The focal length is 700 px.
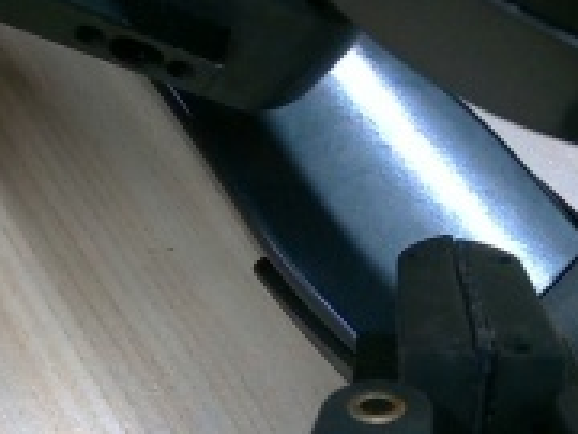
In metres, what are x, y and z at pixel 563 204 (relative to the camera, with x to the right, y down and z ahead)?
(0.049, -0.002, 0.118)

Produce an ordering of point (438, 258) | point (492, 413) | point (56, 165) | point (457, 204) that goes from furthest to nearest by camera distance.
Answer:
point (56, 165), point (457, 204), point (438, 258), point (492, 413)

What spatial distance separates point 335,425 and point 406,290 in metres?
0.026

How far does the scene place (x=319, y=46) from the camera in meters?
0.096

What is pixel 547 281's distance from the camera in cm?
11.2

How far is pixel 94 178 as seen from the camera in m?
0.145

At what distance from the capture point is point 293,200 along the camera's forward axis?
0.124 metres

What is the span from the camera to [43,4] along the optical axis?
0.097 m

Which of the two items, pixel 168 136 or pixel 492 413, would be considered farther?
pixel 168 136

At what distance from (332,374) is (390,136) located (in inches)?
1.74

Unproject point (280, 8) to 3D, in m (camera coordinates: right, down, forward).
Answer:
(-0.001, -0.027, 0.093)

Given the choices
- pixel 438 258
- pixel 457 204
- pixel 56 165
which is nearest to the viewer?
pixel 438 258

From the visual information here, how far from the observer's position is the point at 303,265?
0.389 ft

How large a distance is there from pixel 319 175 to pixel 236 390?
4.1cm

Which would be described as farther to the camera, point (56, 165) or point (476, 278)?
point (56, 165)

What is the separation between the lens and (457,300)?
0.081 metres

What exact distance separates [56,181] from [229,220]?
3.5 centimetres

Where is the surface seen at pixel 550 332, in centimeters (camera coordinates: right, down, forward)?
(2.8, 1.3, 7.2)

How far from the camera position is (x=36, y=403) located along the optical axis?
0.416 ft

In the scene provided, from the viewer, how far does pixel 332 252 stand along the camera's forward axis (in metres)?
0.119

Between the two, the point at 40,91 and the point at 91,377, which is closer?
the point at 91,377
